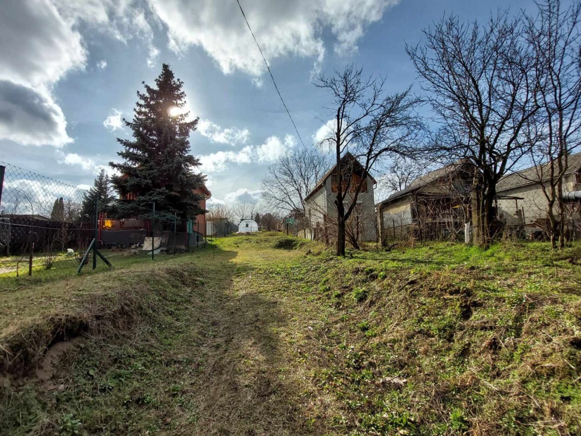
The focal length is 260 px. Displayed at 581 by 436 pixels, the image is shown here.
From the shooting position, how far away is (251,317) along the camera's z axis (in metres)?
4.15

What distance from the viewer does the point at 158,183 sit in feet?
45.2

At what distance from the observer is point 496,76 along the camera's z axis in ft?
22.6

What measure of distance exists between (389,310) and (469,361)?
1.26 meters

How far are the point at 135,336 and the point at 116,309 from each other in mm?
452

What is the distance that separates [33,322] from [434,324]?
405 cm

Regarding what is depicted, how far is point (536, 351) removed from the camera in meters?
2.27

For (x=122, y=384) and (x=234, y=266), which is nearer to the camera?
(x=122, y=384)

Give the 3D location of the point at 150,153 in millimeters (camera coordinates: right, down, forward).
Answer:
(-7991, -3626, 13999)

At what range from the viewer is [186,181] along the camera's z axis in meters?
14.2

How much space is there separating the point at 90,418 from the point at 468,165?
10.3 metres

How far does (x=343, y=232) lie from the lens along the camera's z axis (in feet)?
29.5

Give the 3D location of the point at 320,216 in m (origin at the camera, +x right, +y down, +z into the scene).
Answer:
(2.11, -0.13, 19.27)

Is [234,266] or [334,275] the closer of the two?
[334,275]

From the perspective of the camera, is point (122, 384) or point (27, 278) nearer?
point (122, 384)

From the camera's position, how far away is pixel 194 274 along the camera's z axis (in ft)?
21.6

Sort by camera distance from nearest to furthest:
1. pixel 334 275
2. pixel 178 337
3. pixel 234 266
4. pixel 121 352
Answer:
pixel 121 352
pixel 178 337
pixel 334 275
pixel 234 266

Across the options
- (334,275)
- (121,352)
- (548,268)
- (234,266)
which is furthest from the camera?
(234,266)

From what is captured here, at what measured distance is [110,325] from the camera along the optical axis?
2.81 m

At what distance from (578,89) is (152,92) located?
17.3m

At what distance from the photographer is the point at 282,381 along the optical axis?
251 centimetres

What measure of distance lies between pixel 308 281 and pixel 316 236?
10.3m

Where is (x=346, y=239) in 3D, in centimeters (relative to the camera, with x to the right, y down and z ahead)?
(254, 101, 1220)
